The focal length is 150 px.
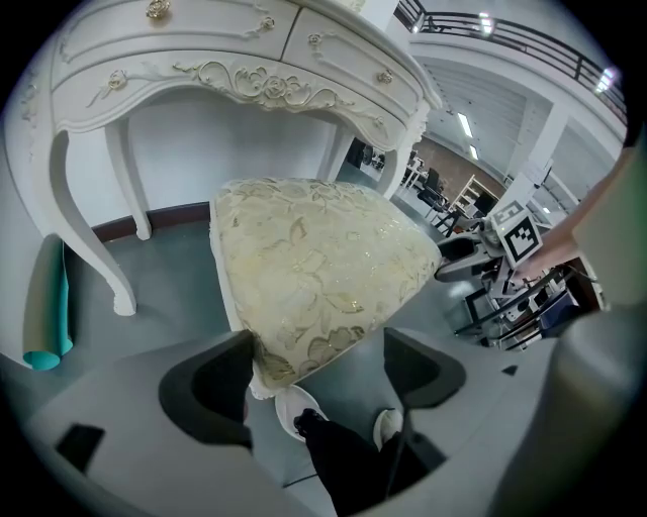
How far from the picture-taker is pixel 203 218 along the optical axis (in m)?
0.64

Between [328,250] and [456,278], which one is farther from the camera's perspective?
[456,278]

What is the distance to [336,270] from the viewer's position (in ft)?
0.34

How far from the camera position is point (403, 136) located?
35.2cm

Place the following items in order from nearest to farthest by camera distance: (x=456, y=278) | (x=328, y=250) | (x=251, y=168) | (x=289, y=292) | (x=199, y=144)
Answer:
(x=289, y=292) < (x=328, y=250) < (x=456, y=278) < (x=199, y=144) < (x=251, y=168)

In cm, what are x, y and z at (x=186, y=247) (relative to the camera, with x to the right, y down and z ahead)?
(-58.6, -4.6, 52.9)

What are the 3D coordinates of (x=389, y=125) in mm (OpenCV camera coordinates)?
(167, -332, 291)

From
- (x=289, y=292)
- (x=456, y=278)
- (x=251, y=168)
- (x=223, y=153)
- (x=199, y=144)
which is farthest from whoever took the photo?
(x=251, y=168)

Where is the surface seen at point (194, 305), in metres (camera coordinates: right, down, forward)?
(-0.433, 0.159, 0.416)

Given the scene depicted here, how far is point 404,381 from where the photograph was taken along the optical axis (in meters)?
0.06

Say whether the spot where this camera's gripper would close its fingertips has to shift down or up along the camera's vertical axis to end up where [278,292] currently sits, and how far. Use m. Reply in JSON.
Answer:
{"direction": "up", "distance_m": 0.033}

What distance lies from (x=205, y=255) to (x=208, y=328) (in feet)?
1.00

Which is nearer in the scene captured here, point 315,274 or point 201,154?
point 315,274

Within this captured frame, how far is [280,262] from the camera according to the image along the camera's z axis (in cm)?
9.9

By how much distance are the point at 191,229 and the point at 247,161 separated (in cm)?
41.3

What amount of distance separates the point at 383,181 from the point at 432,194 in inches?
99.86

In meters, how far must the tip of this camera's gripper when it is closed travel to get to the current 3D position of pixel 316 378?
0.42

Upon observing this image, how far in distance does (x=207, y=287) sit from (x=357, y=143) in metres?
3.37

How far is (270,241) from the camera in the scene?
10.5 centimetres

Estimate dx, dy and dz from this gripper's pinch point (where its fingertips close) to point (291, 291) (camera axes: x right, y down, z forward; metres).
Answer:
(-0.027, -0.034, -0.020)

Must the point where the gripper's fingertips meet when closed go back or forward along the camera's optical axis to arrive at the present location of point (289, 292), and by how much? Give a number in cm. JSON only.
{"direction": "back", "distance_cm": 2.1}

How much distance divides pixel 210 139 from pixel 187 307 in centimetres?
62.4

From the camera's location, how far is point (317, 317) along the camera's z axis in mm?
85

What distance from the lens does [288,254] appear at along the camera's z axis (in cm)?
10.3

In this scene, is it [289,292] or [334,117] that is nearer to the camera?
[289,292]

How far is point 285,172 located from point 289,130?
20.5cm

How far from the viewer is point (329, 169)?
28.70 inches
